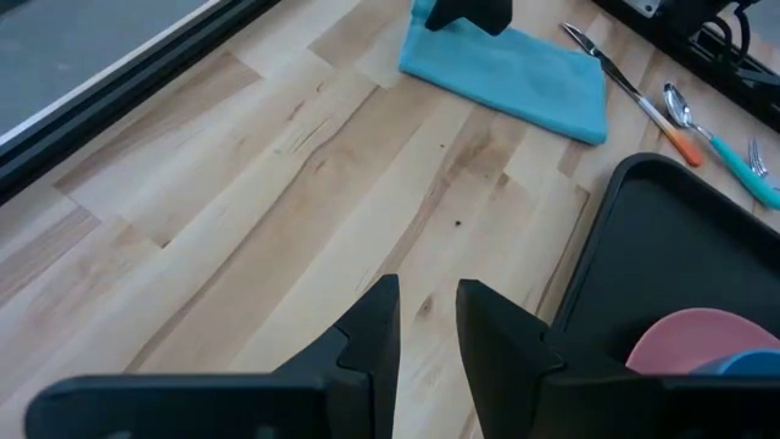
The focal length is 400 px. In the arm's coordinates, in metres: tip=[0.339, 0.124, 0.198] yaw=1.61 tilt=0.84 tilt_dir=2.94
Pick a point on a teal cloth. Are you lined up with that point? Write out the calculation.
Teal cloth: at (534, 79)
Going straight down, the gripper lands at: (338, 372)
Gap right in the image: about 0.193 m
Gap up in the image: about 0.302 m
Image right, in the arm's axes = (cos(yaw), sin(yaw)) = (cos(1.61), sin(1.61)) = (-0.039, 0.999)
Image up, in the arm's axes = (-sin(yaw), cos(yaw)) = (-0.999, -0.039)
Move = gap right * image right + gap up * image up = 0.193 * (-0.039, 0.999) + 0.302 * (-0.999, -0.039) = (-0.309, 0.181) m
New position = tip + move = (0.339, 0.124) + (-0.309, 0.181) = (0.030, 0.305) m
Length of the move = sqrt((-0.309)^2 + 0.181^2) = 0.358 m
Lined up (within 0.02 m)? 0.358 >= 0.02, so no
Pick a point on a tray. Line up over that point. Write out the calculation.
Tray: at (680, 254)
Going straight down, the gripper lands at: (338, 372)
Gap right in the image: about 0.339 m
Gap up in the image: about 0.118 m
Image right, in the arm's axes = (cos(yaw), sin(yaw)) = (cos(1.61), sin(1.61)) = (-0.039, 0.999)
Image up, in the arm's axes = (-sin(yaw), cos(yaw)) = (-0.999, -0.039)
Move = gap right * image right + gap up * image up = 0.339 * (-0.039, 0.999) + 0.118 * (-0.999, -0.039) = (-0.131, 0.334) m
New position = tip + move = (0.339, 0.124) + (-0.131, 0.334) = (0.208, 0.458) m
Length of the move = sqrt((-0.131)^2 + 0.334^2) = 0.359 m
Lined up already (within 0.02 m)? 0.359 >= 0.02, so no
